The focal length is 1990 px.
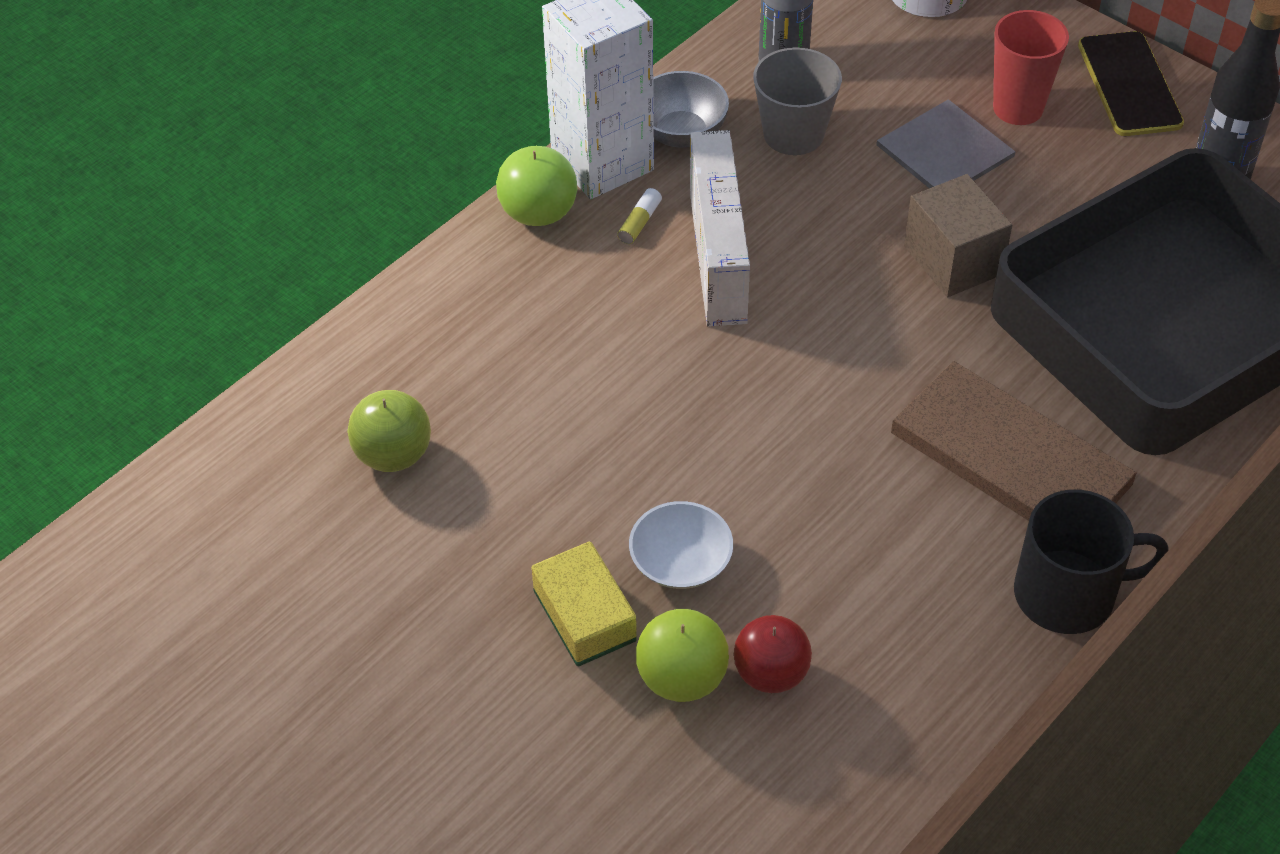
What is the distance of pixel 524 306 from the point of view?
191.6 cm

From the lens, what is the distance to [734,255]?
6.040 feet

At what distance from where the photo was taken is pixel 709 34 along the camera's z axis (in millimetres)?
2159

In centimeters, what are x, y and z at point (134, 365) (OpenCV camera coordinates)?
(-78.9, -9.6, 310.3)

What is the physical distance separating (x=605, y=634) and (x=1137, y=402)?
519mm

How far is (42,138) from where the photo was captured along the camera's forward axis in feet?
11.23

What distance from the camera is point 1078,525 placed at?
169.5cm

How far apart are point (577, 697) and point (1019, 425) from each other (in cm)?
47.7

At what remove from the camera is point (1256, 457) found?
5.348ft

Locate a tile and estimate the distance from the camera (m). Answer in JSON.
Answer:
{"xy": [945, 146], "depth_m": 2.037}

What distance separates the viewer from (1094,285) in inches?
75.61

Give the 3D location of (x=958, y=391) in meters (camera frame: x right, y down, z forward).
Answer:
(0.291, -0.032, 1.818)

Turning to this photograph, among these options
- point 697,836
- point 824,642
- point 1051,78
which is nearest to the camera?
point 697,836

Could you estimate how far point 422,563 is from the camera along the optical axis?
1731mm

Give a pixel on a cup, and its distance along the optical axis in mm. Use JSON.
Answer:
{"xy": [1026, 64], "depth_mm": 1989}

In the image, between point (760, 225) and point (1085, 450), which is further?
point (760, 225)

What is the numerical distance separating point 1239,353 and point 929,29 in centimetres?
52.9

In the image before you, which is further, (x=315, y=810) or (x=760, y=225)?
(x=760, y=225)

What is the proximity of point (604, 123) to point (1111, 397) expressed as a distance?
55.2cm
